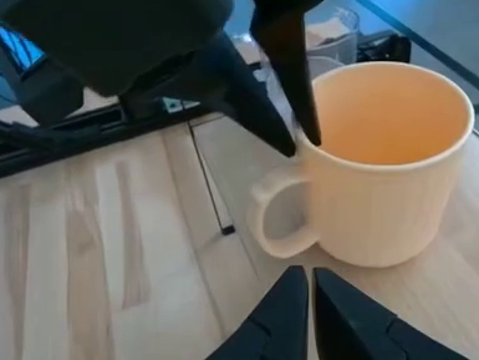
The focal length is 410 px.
<question>In a Ken Burns effect going from the handle to the cup, does the view drift left or right?
1. right 2. left</question>
<answer>1</answer>
<question>Taking x as the pixel column, increasing rightward, which object would argmax over x return: the cup or the handle?
1. the cup 2. the handle</question>
<answer>1</answer>
